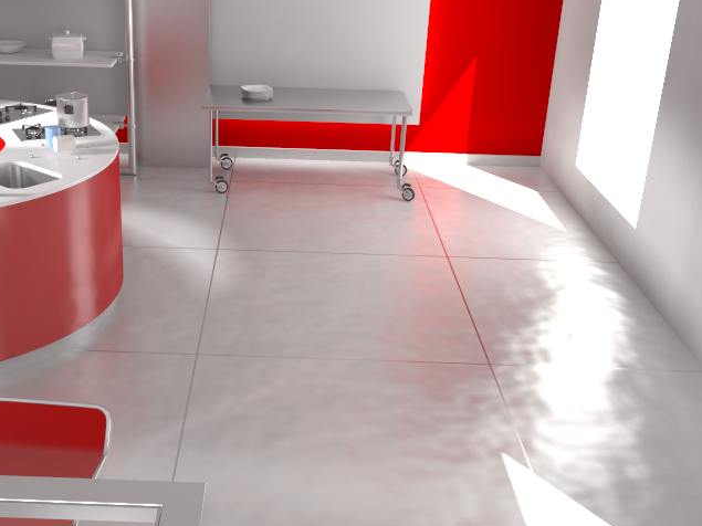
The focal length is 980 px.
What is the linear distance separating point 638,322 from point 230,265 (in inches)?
95.6

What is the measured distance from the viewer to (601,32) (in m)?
7.20

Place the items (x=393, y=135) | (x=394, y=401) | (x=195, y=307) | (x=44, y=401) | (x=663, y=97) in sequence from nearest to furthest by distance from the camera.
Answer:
(x=44, y=401), (x=394, y=401), (x=195, y=307), (x=663, y=97), (x=393, y=135)

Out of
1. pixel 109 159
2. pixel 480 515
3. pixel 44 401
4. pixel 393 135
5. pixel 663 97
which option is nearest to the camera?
pixel 44 401

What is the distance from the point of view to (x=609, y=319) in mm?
5694

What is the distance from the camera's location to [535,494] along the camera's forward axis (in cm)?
403

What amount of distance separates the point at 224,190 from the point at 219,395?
3.09 meters

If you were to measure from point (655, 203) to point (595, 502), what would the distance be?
8.14ft

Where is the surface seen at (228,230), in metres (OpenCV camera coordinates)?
(-0.84, -0.22, 6.70)

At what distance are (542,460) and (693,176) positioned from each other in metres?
2.02

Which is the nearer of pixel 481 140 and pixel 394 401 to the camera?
pixel 394 401

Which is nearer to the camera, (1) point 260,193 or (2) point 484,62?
(1) point 260,193

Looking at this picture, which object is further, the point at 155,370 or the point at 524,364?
the point at 524,364

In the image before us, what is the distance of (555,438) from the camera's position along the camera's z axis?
4.45 meters

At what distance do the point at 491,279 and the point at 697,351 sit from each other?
1.33m

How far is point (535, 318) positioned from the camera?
5.65 metres

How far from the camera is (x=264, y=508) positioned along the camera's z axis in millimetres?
3801

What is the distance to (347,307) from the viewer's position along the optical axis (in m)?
5.63

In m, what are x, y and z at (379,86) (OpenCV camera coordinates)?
(0.22, -1.41, 7.95)

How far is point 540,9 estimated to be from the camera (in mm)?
8107

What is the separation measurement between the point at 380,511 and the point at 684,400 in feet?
5.99

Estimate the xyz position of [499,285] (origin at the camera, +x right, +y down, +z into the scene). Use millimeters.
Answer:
(896, 140, 6070)

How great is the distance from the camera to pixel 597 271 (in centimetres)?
639
